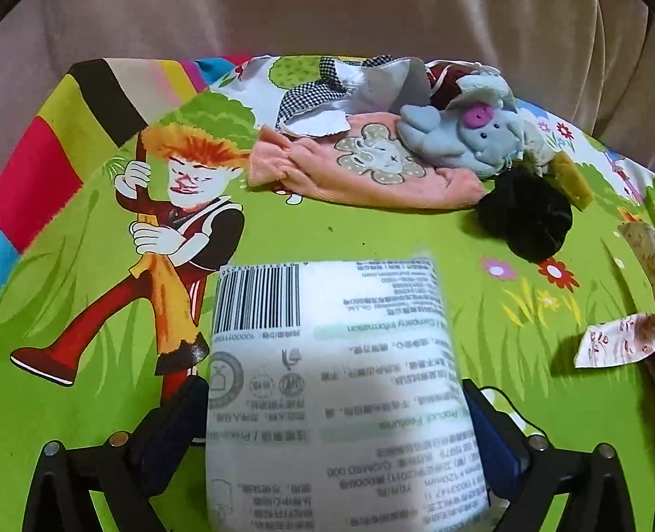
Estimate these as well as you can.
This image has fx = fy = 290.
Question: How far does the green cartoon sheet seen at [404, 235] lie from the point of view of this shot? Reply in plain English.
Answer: Close to 17.4 centimeters.

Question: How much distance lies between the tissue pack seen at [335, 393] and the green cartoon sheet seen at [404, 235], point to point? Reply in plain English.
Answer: Somewhere around 11.8 centimeters.

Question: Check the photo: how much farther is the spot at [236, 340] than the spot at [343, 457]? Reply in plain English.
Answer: The spot at [236, 340] sits 2.6 centimeters further back.

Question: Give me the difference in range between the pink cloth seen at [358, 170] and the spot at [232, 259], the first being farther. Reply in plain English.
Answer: The pink cloth seen at [358, 170] is farther by 4.2 centimeters.

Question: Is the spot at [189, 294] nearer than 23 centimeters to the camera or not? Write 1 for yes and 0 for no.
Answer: 1

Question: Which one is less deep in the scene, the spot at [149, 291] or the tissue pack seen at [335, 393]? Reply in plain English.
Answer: Should be the tissue pack seen at [335, 393].

